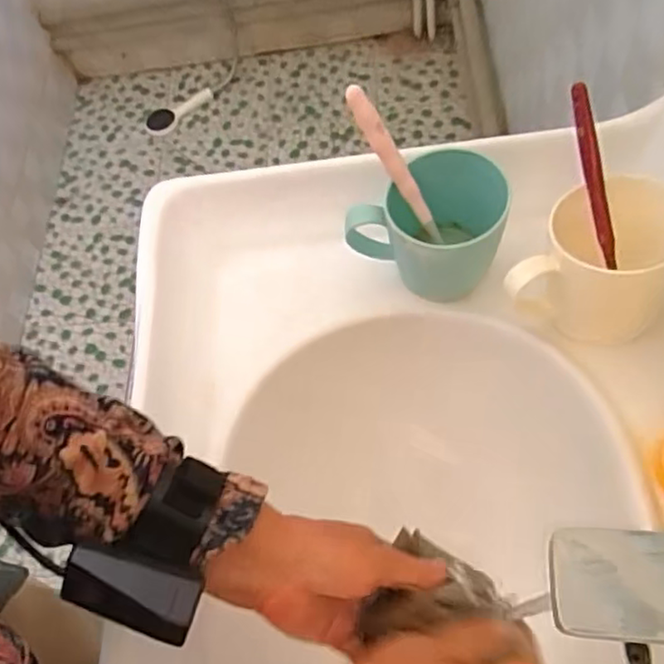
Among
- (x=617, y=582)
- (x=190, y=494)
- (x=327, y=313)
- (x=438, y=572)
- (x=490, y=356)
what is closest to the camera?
(x=617, y=582)

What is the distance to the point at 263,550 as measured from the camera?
0.35m

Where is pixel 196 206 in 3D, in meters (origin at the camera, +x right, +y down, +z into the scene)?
(-0.125, -0.111, 0.593)

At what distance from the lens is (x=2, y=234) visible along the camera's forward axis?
1571 millimetres

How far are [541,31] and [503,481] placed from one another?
88.2 cm

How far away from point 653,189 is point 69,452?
1.365ft

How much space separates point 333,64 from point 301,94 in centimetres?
14.0

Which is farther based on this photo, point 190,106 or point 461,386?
point 190,106

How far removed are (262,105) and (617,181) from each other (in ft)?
5.61

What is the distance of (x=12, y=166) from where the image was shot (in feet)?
5.23

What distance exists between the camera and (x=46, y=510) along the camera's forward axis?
31.4cm

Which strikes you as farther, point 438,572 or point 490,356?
point 490,356

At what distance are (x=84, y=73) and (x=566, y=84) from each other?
63.37 inches

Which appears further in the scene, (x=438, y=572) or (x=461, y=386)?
(x=461, y=386)

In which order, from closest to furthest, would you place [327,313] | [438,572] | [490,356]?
[438,572], [490,356], [327,313]

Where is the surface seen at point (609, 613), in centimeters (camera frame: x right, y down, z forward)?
(11.1, 11.4, 25.9)

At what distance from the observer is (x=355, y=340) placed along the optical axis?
21.94 inches

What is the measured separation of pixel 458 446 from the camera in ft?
1.74

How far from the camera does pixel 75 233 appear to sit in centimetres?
177.9

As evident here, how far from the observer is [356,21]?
201.8 centimetres

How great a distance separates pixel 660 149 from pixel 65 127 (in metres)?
1.85

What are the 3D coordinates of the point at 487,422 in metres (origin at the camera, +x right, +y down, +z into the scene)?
(0.122, 0.074, 0.524)

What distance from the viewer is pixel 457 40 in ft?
6.28
